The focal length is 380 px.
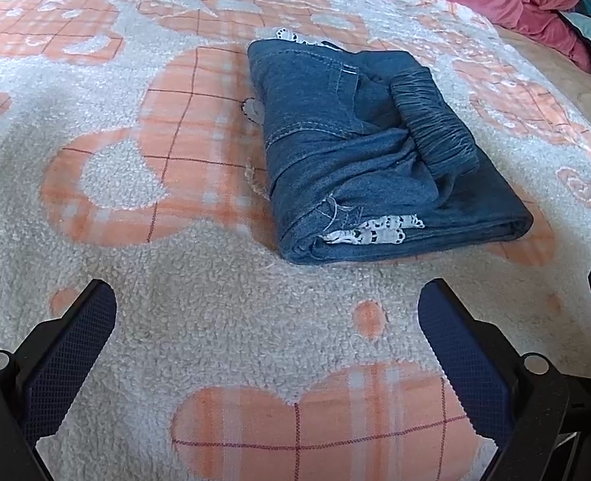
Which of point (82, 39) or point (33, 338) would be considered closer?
point (33, 338)

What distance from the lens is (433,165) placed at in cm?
20.4

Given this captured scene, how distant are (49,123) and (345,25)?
0.385m

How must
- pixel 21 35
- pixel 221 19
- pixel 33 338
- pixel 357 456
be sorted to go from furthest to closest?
pixel 221 19 → pixel 21 35 → pixel 357 456 → pixel 33 338

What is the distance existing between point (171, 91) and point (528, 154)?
35.9 cm

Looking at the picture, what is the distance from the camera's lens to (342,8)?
0.473 metres

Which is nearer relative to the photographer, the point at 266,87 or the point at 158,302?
the point at 158,302

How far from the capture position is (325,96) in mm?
218

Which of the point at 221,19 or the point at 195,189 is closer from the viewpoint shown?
the point at 195,189

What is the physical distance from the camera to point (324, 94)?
219mm

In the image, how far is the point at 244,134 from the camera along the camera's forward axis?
9.81 inches

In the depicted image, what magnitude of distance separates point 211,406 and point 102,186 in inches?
5.23

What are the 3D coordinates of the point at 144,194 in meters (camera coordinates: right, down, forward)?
(-0.084, -0.024, 0.196)

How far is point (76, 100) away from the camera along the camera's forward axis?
0.751 feet

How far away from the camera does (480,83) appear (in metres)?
0.421

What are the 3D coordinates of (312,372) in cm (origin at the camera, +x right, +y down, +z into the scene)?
(0.9, 6.1, 16.5)

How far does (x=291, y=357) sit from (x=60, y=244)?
12.6 cm

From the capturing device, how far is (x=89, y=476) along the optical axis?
11.9 centimetres

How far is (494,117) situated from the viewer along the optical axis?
0.366m

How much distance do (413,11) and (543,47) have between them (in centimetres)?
56.2

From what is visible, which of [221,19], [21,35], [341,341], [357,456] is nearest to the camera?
[357,456]

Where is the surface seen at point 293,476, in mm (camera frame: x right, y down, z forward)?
(2, 105, 143)

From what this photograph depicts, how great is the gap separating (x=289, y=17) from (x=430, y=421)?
44.6 centimetres
